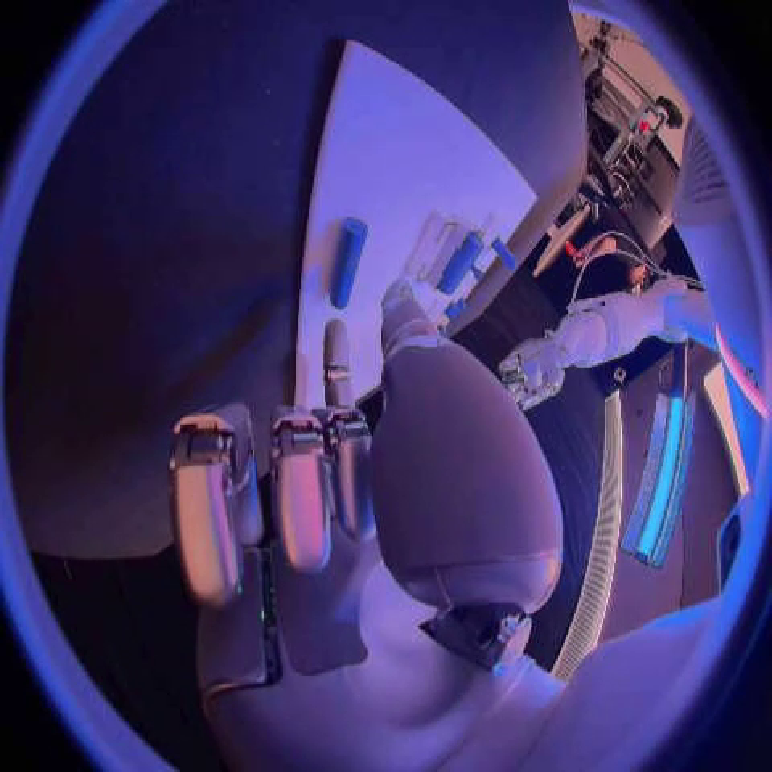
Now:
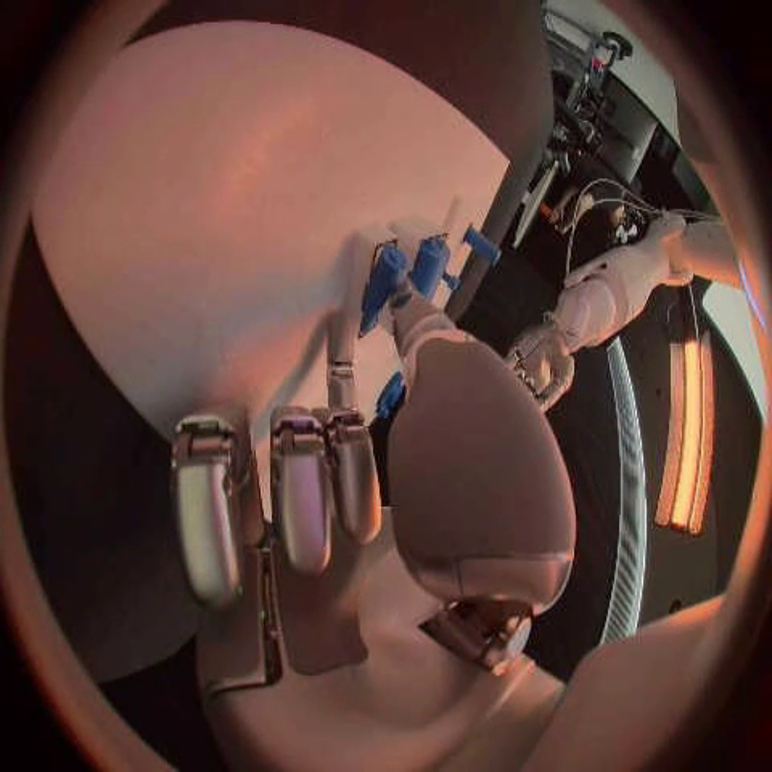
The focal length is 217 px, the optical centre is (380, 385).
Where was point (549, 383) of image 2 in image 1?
[540, 385]
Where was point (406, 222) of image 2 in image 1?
[459, 217]
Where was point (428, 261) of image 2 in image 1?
[467, 249]
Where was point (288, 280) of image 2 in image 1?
[397, 222]
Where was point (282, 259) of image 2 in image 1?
[399, 209]
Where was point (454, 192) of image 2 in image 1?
[492, 207]
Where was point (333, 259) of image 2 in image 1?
[419, 222]
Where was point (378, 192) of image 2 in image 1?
[451, 193]
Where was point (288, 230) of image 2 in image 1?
[408, 195]
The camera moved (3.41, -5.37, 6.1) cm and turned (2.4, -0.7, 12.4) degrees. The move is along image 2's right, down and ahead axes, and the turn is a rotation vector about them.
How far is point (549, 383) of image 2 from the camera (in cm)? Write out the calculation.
Match in image 1: (540, 385)
Lens distortion: too large to triangulate
Depth by eye ≈ 29.5 cm
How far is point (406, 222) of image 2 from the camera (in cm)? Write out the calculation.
Match in image 1: (459, 217)
Lens distortion: too large to triangulate
Depth by eye ≈ 12.3 cm
